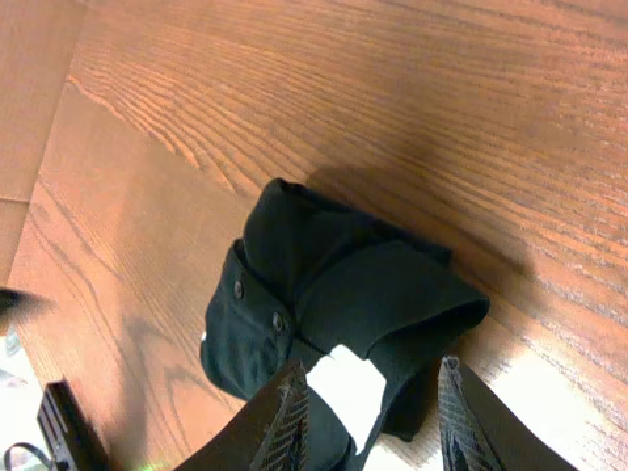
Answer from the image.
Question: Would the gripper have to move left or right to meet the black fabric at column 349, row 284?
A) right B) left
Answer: B

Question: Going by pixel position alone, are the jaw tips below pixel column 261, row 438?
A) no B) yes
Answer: A

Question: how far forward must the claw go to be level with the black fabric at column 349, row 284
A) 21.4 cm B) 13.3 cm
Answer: B

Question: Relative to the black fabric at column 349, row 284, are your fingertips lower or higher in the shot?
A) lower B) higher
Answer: A

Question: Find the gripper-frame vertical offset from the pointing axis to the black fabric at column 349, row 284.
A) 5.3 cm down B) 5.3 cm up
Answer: A

